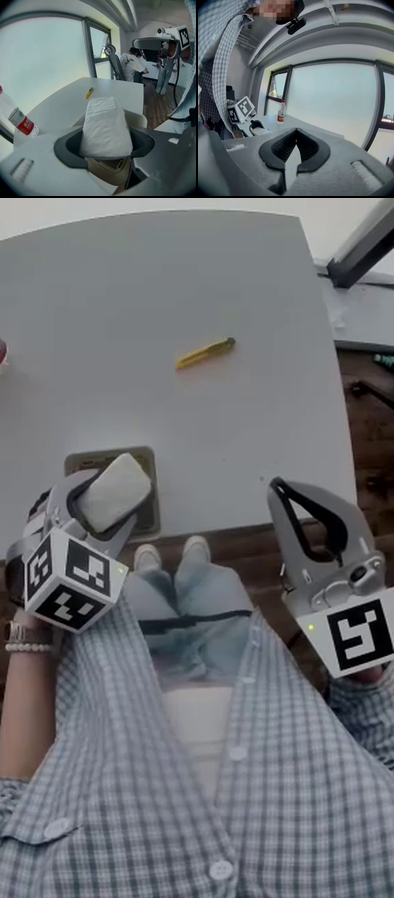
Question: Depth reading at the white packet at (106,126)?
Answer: 62 mm.

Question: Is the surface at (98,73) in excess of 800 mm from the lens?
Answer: Yes.

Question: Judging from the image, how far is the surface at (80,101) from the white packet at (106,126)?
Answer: 251 mm.

